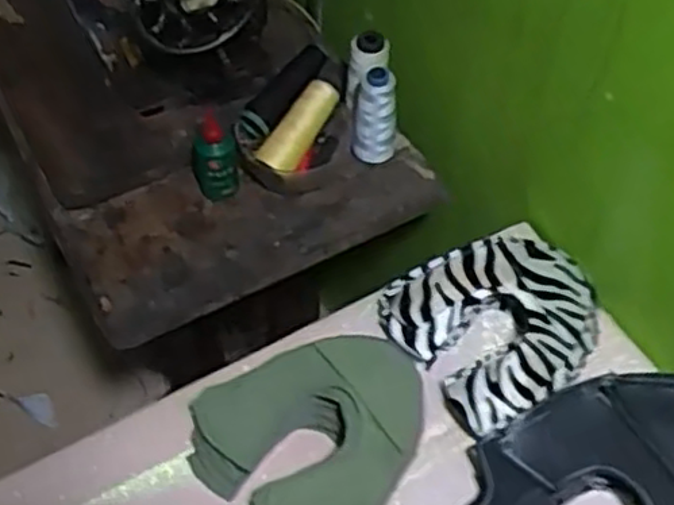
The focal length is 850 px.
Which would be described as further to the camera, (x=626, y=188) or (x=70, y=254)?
(x=70, y=254)

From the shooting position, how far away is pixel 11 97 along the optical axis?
1.06 meters

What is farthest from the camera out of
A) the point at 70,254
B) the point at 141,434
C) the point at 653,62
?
the point at 70,254

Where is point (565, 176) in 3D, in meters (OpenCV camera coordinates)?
(0.230, -0.077, 0.861)

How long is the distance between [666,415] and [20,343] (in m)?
1.35

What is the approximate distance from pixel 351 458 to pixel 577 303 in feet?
0.81

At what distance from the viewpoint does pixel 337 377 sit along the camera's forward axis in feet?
2.30

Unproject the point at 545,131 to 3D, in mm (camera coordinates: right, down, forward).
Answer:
(211, -123, 868)

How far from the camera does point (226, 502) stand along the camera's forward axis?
0.72 metres

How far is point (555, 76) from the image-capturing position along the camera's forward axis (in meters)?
0.80

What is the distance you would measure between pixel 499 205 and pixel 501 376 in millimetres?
326

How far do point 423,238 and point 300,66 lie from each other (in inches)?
11.90

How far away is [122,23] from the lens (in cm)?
102.1

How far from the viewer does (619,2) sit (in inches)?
26.50

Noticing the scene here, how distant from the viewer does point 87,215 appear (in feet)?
3.00

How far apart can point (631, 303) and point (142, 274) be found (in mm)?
476

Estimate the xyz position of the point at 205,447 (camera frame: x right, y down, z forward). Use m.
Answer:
(-0.113, 0.169, 0.735)

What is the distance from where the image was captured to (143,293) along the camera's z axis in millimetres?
854

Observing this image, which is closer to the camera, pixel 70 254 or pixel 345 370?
pixel 345 370

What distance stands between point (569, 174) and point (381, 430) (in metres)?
0.34

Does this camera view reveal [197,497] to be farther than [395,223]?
No

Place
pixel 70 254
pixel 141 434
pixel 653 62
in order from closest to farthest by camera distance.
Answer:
1. pixel 653 62
2. pixel 141 434
3. pixel 70 254

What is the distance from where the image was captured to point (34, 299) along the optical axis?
173.4 cm
